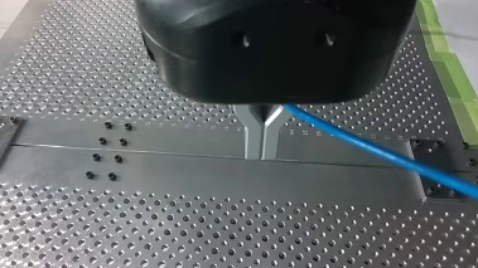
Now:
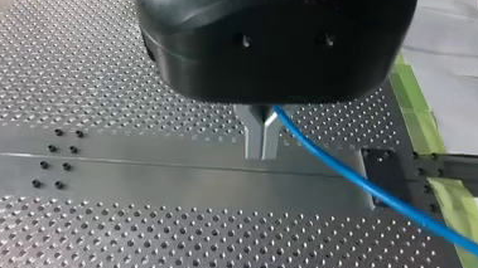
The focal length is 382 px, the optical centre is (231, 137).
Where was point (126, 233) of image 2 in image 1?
[179, 223]
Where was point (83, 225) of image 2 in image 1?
[138, 215]
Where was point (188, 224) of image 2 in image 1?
[238, 215]
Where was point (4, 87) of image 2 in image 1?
[52, 82]
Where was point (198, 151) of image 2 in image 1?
[244, 143]
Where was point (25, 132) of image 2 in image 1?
[76, 125]
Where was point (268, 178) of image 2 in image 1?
[315, 169]
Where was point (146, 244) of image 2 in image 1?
[199, 234]
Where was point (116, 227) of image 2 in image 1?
[169, 217]
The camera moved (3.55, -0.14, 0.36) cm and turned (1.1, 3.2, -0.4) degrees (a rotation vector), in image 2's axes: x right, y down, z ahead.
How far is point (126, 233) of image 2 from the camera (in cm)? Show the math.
Match in image 1: (179, 223)
Lens distortion: small
With the camera's turn undone = (179, 223) rotated by (-1.1, -3.2, 0.4) degrees = (156, 231)
Shift in x = 156 - 126 = 30 px
Pixels from centre = 156 - 231 = -75 px
Depth = (focal length * move right - pixels from centre * move ahead) / shift = (382 * 3.55 - (-75) * 0.36) / 30 = (1356.1 - (-27)) / 30 = 1383.1 / 30 = 46.1 cm
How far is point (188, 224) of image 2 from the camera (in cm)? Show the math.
Match in image 1: (238, 215)
Lens distortion: small
With the camera's turn undone = (238, 215) rotated by (-1.1, -3.2, 0.4) degrees = (216, 223)
Shift in x = 216 - 188 = 28 px
Pixels from centre = 216 - 231 = -15 px
Depth = (focal length * move right - pixels from centre * move ahead) / shift = (382 * 3.55 - (-15) * 0.36) / 28 = (1356.1 - (-5.4)) / 28 = 1361.5 / 28 = 48.6 cm
